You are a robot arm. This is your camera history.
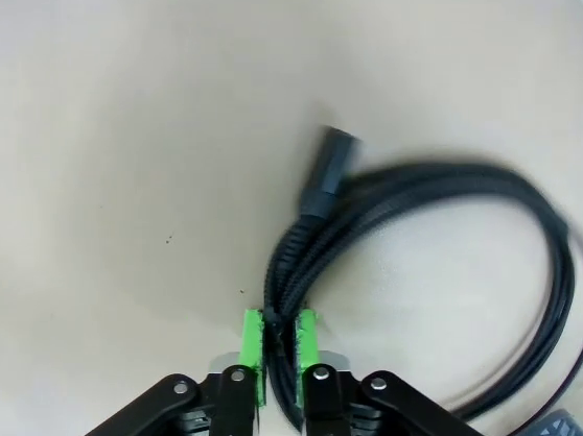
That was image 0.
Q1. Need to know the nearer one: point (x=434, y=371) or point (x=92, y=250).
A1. Point (x=92, y=250).

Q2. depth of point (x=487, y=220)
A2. 15.3 centimeters.

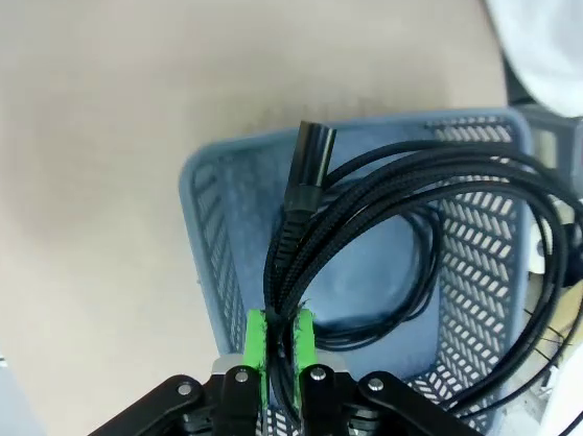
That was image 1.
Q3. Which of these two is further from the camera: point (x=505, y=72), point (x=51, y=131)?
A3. Point (x=505, y=72).

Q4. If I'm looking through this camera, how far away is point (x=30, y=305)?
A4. 31.7 centimeters.

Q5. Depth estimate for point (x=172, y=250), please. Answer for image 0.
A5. 14.9 centimeters.

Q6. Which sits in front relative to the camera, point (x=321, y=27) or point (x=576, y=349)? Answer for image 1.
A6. Point (x=321, y=27).

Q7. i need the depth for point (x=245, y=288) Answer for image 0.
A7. 15.6 centimeters.

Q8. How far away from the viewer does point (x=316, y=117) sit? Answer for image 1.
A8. 31.7 centimeters.

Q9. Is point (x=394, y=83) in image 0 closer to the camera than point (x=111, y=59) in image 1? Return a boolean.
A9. True

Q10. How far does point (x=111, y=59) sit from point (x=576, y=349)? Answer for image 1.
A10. 74.9 centimeters.

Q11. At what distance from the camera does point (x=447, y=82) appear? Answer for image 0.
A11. 13.5 centimeters.

